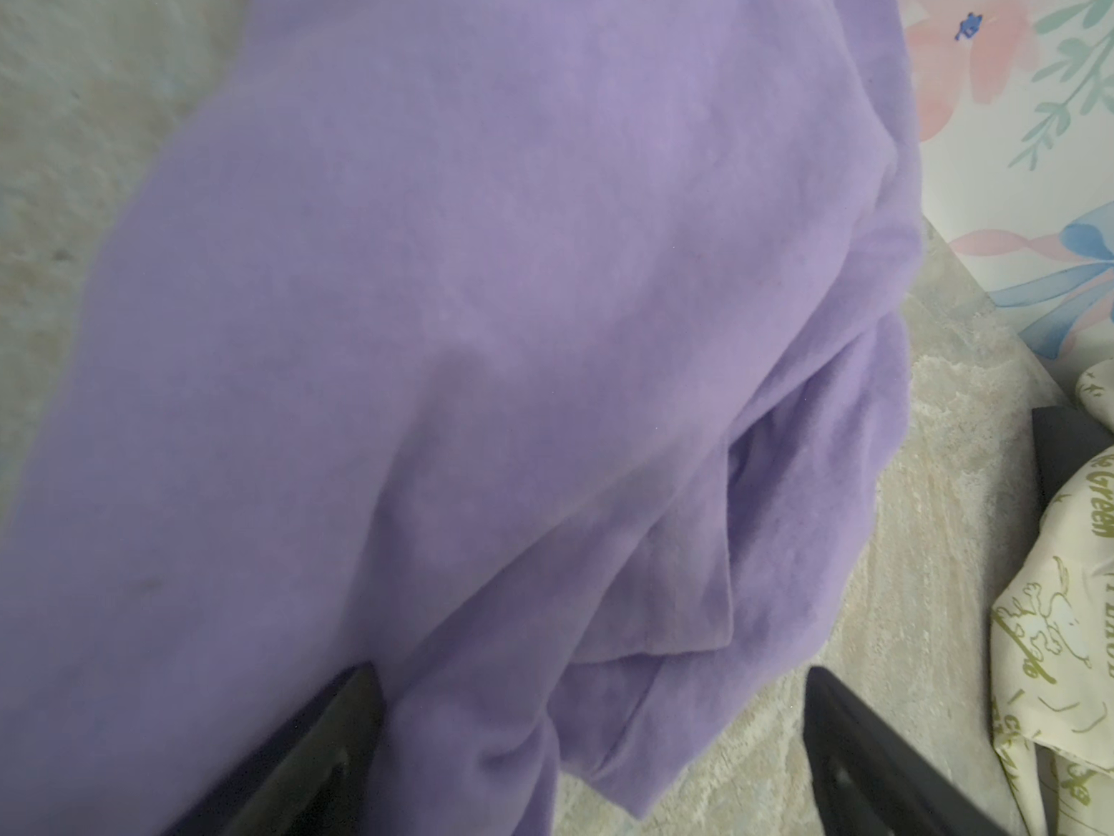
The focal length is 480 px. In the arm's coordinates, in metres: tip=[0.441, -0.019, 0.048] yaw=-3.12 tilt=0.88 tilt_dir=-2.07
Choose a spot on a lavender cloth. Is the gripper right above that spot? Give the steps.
Lavender cloth: pixel (509, 214)
Where the gripper would land: (571, 691)
Gap right in the picture ≈ -0.027 m
Gap up in the picture ≈ 0.080 m
Picture right, in the arm's axes = (cos(yaw), sin(yaw)) = (cos(-3.12), sin(-3.12)) = (-1.000, -0.022)
Picture up, in the arm's axes = (-sin(yaw), cos(yaw)) = (0.022, -1.000)
Move = gap right · picture right + gap up · picture up = -0.027 · (-1.000, -0.022) + 0.080 · (0.022, -1.000) = (0.029, -0.079) m
New position = tip + move = (0.441, -0.019) + (0.029, -0.079) = (0.470, -0.098) m
Distance to move = √(0.029² + (-0.079)²) = 0.084 m
Lined up (within 0.02 m)? 0.084 ≥ 0.02, so no
